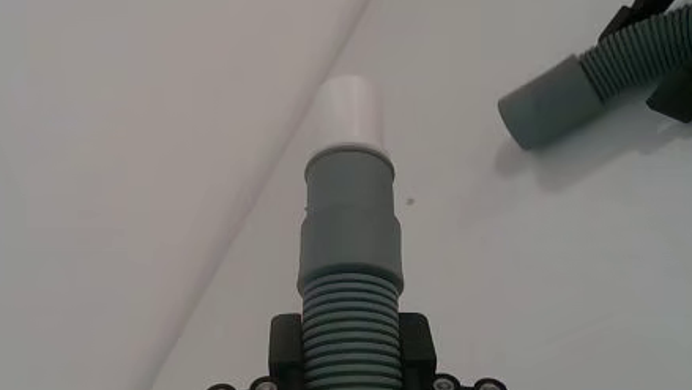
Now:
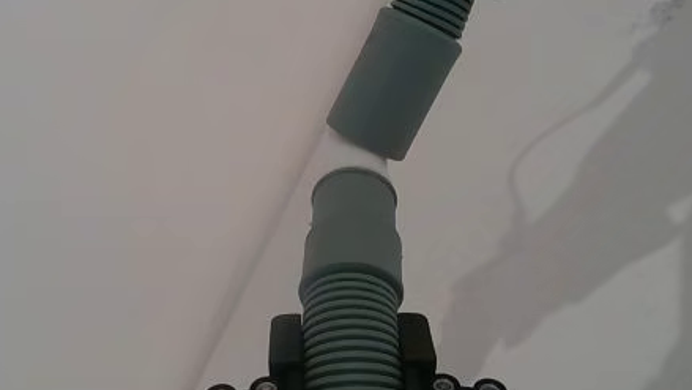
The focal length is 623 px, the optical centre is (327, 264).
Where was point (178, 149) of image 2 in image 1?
[181, 72]
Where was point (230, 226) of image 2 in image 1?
[231, 158]
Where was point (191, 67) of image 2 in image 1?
out of view
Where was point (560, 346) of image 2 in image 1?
[576, 304]
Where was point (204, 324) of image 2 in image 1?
[198, 257]
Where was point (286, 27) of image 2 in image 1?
out of view
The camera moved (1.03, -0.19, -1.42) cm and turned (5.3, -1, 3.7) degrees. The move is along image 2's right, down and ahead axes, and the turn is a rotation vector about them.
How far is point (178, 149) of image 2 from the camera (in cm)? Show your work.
Same point in image 1: (181, 72)
Lens distortion: small
With the camera's turn undone = (181, 72) rotated by (-5.3, 1, -3.7) degrees = (186, 143)
Shift in x = 186 - 178 = 8 px, too small to triangulate
Estimated depth: about 59.9 cm
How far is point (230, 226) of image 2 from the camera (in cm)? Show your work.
Same point in image 1: (231, 158)
Lens distortion: small
With the camera's turn undone = (231, 158) rotated by (-5.3, 1, -3.7) degrees = (238, 223)
Shift in x = 238 - 230 = 8 px, too small to triangulate
Estimated depth: about 63.5 cm
